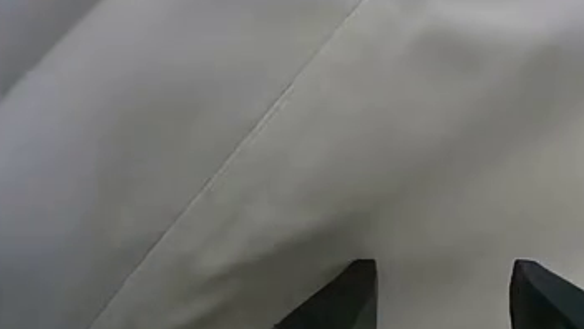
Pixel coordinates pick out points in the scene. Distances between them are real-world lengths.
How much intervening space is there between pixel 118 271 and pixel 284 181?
0.128 feet

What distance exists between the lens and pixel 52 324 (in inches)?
4.64

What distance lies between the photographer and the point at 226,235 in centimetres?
12.0

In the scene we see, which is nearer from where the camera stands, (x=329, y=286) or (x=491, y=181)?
(x=329, y=286)

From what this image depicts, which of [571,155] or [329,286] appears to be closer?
[329,286]

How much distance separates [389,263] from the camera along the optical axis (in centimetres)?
13.4

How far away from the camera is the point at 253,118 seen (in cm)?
12.1

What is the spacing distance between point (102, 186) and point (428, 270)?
0.08 metres

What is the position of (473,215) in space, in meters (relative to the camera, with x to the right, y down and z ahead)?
(0.049, 0.014, 0.140)

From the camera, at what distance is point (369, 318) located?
3.40 inches

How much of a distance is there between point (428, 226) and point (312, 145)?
0.128ft

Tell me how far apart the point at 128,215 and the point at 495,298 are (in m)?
0.09

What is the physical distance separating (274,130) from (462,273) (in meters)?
0.06

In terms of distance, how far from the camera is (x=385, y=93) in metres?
0.13

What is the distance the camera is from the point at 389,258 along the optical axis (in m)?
0.13

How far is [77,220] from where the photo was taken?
11.8 cm

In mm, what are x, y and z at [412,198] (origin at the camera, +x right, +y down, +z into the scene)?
(31, 9, 134)

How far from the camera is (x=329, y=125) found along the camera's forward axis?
124mm

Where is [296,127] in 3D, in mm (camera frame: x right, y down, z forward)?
(1, -8, 122)

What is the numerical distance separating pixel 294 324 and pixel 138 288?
0.06m
